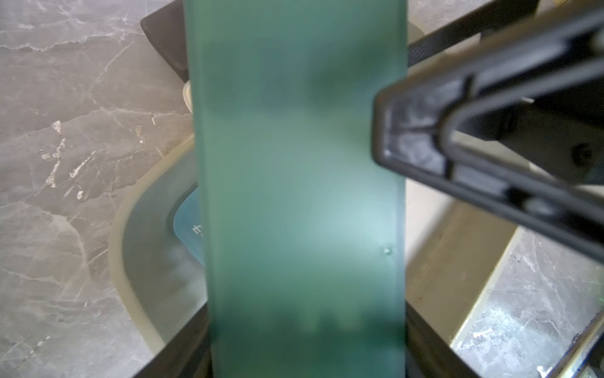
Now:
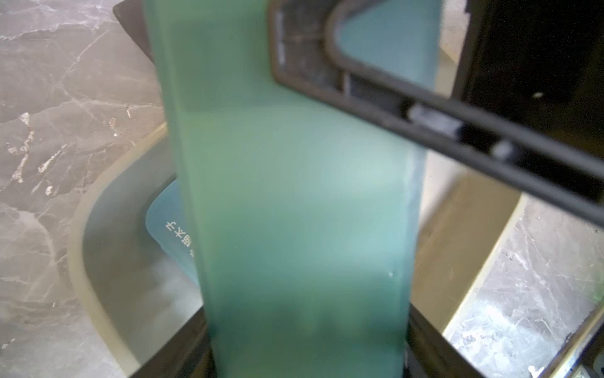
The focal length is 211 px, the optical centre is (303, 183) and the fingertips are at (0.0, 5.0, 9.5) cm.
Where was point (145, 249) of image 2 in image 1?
[172, 251]
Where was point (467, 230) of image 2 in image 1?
[478, 233]
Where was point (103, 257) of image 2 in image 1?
[139, 260]
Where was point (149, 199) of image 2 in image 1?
[176, 203]
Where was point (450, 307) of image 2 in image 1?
[463, 309]
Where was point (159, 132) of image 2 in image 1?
[186, 144]
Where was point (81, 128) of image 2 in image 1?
[109, 135]
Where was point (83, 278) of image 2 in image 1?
[124, 280]
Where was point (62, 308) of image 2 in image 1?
[93, 307]
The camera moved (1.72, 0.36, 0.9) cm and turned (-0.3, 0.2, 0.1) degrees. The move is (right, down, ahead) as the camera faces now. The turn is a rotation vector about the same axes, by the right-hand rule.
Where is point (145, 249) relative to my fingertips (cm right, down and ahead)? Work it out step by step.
In image 1: (172, 251)
Lens distortion: small
Without the rotation = (172, 251) rotated by (0.3, -0.2, -0.1) degrees = (171, 250)
Disparity in x = 171 - 145 = 26 px
Pixels from centre = 171 - 303 = -132 px
Depth = (focal length * move right - pixels from centre * move ahead) / disparity = (211 * 1.72 - (-132) * 0.9) / 26 = (362.92 - (-118.8)) / 26 = 481.72 / 26 = 18.5 cm
Right of the camera ≈ -13.9 cm
Down from the camera ≈ 5.4 cm
From the fingertips = (right, down, depth) - fingertips = (-13.9, 5.4, 18.5) - (0.0, 5.0, 9.5) = (-13.9, 0.4, 9.0) cm
If I closed now, would that point be between the fingertips? no
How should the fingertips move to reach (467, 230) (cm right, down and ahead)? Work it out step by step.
In image 1: (478, 233)
Lens distortion: small
Without the rotation = (478, 233) rotated by (0.3, -0.2, -0.1) degrees = (477, 231)
Disparity in x = 477 - 467 = 10 px
Pixels from centre = 477 - 303 = 174 px
Depth = (focal length * move right - pixels from centre * move ahead) / disparity = (211 * 1.72 - 174 * 0.9) / 10 = (362.92 - 156.6) / 10 = 206.32 / 10 = 20.6 cm
Right of the camera ≈ 16.1 cm
Down from the camera ≈ 4.2 cm
From the fingertips = (right, down, depth) - fingertips = (16.1, 4.2, 20.6) - (0.0, 5.0, 9.5) = (16.1, -0.8, 11.1) cm
If I closed now, would that point be between the fingertips? no
